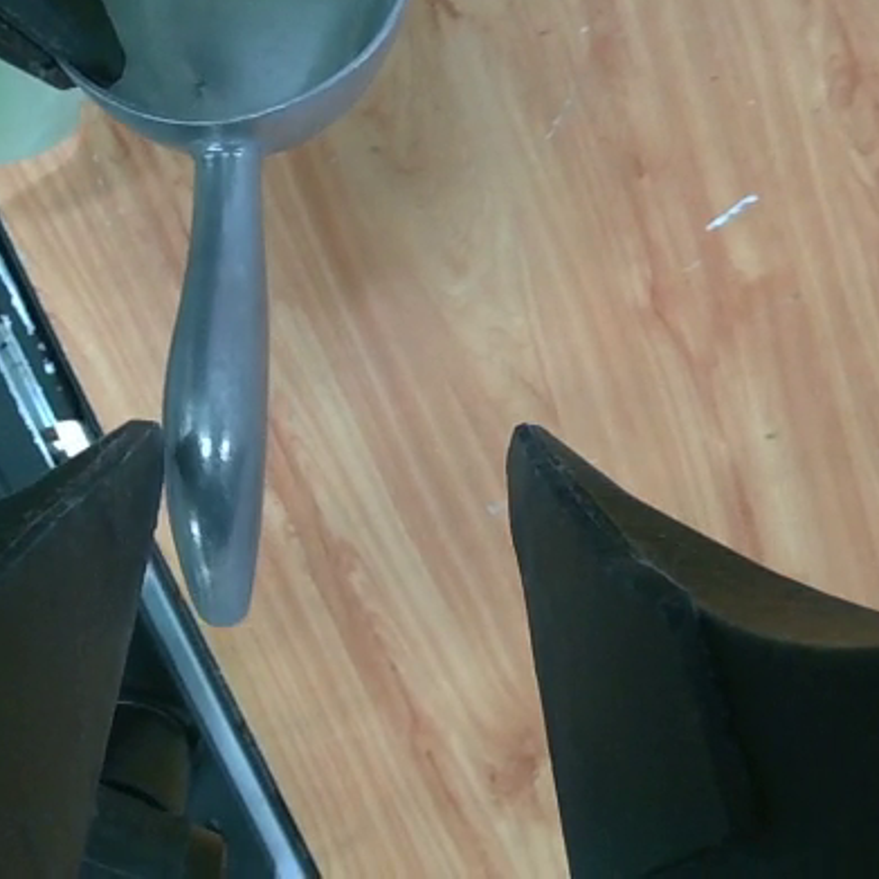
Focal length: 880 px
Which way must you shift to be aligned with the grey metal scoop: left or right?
For the grey metal scoop, it's left.
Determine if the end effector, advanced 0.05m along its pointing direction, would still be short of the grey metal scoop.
yes
